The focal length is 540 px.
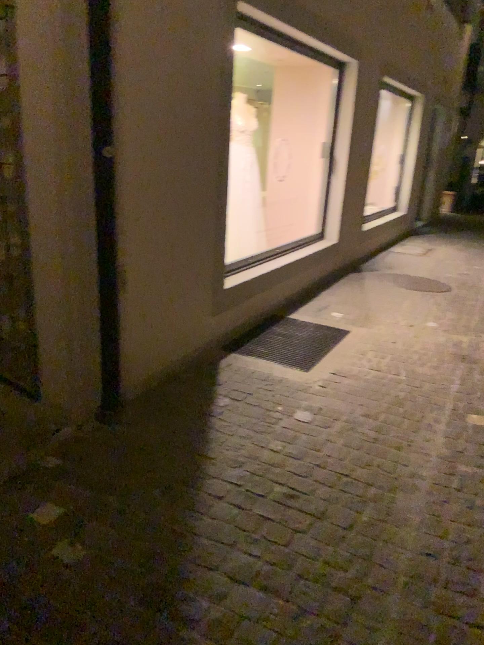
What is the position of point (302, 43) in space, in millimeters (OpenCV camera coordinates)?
(458, -2033, 3996)

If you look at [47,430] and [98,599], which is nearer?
[98,599]

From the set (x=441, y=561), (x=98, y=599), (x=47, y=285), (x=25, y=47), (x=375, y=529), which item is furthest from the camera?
(x=47, y=285)

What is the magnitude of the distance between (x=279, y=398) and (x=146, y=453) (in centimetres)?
88

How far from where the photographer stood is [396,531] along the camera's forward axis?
6.49 feet

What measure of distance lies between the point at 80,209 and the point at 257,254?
80.6 inches

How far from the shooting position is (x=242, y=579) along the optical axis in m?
1.72

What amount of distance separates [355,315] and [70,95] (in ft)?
9.54

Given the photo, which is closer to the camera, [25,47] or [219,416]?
[25,47]

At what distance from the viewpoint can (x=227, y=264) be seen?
11.4 ft

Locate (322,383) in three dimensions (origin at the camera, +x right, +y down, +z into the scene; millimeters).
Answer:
(480, 397, 3148)

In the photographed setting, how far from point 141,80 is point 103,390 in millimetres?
1417

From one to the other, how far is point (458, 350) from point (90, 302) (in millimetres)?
2591

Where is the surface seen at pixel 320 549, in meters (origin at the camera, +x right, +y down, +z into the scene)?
(0.28, 0.82, 1.87)

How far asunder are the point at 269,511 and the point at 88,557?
67 cm

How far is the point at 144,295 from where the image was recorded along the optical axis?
8.84 feet

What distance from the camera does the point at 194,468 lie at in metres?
2.25

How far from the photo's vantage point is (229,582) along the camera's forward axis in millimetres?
1706

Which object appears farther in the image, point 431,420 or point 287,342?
point 287,342

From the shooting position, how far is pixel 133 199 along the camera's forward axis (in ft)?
8.15

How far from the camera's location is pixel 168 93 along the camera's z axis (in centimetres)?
255

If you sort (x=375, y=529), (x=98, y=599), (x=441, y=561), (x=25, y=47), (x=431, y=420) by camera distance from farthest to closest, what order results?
(x=431, y=420) → (x=25, y=47) → (x=375, y=529) → (x=441, y=561) → (x=98, y=599)

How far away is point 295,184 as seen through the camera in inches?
182
